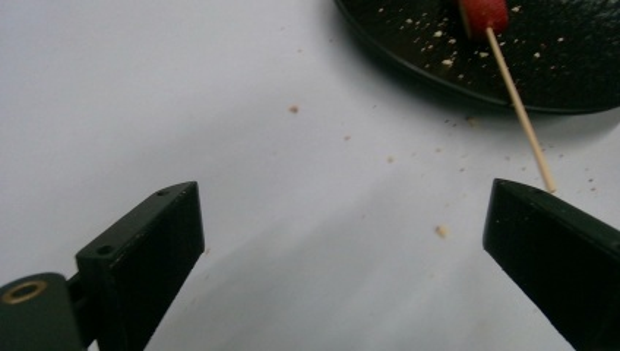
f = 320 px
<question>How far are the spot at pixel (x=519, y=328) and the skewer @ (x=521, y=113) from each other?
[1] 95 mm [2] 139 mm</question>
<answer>1</answer>
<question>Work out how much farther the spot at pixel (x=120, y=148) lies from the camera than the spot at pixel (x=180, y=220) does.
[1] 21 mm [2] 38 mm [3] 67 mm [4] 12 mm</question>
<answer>3</answer>
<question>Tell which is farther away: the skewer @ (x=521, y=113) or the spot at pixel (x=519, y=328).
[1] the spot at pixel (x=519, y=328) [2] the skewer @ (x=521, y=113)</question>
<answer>2</answer>
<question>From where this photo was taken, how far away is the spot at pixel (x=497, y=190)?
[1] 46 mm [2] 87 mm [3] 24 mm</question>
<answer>2</answer>
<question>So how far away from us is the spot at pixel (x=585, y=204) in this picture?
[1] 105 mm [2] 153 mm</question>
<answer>2</answer>
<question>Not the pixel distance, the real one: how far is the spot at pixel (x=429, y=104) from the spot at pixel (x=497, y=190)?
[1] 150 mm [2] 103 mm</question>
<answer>2</answer>
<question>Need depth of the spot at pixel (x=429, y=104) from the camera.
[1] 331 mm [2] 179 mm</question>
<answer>2</answer>
